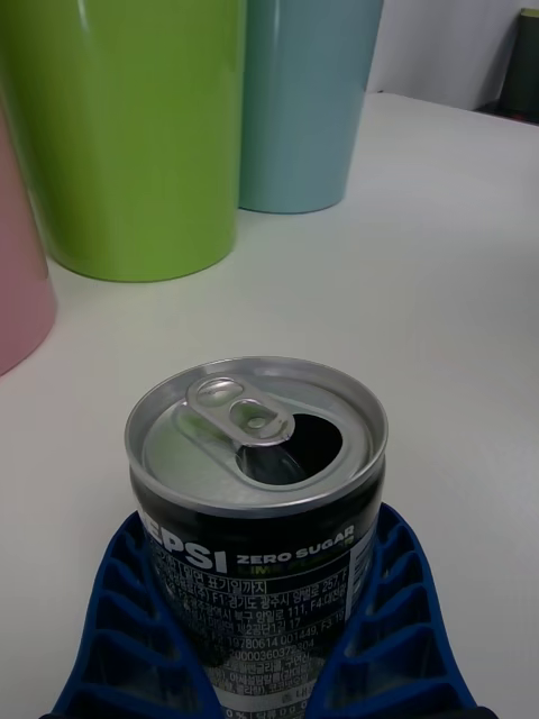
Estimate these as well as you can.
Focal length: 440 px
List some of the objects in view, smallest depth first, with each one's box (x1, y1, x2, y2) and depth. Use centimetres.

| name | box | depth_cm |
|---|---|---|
| green bin | [0, 0, 246, 281] | 23.7 |
| light blue bin | [240, 0, 383, 213] | 32.4 |

